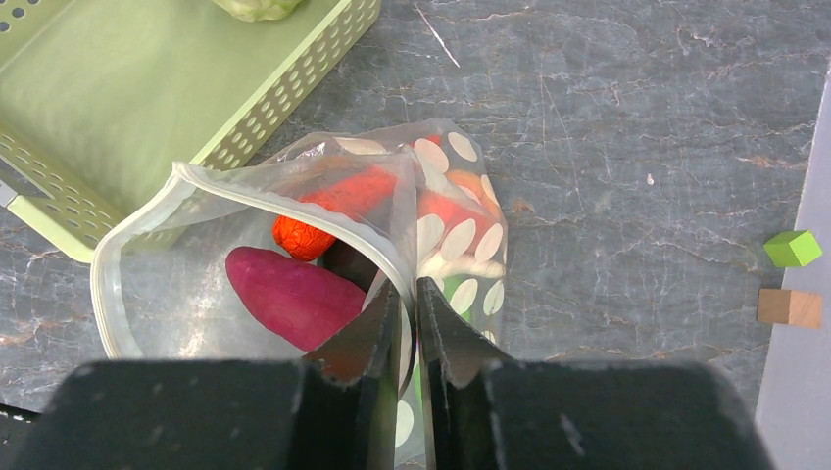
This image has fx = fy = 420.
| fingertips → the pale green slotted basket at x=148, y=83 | 32 cm |
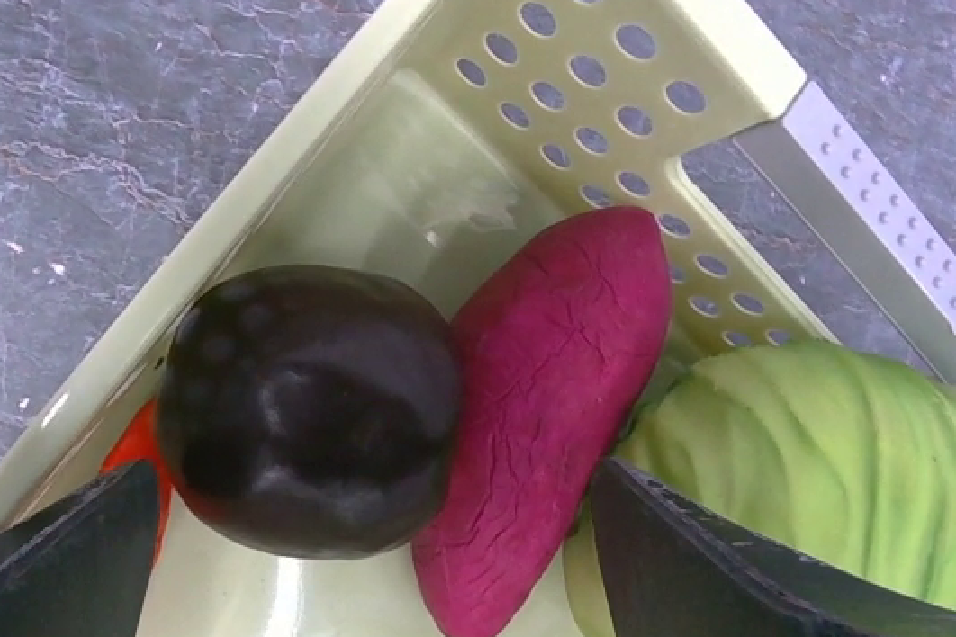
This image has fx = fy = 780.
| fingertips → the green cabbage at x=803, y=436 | 8 cm |
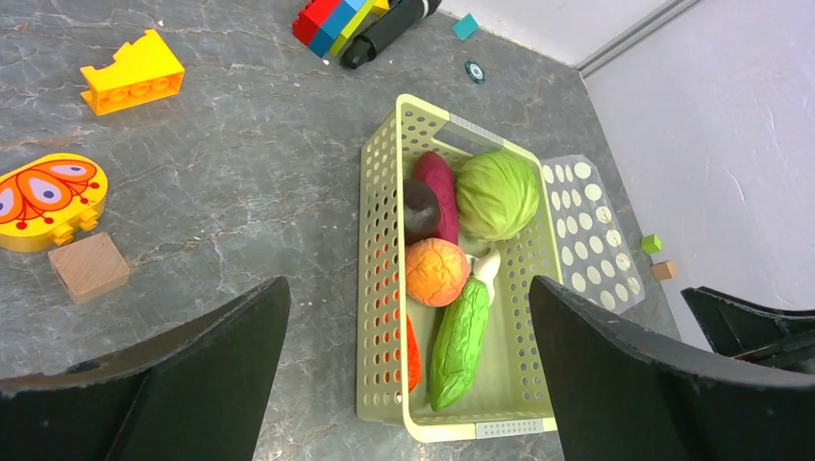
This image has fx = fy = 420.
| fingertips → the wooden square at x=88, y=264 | 22 cm |
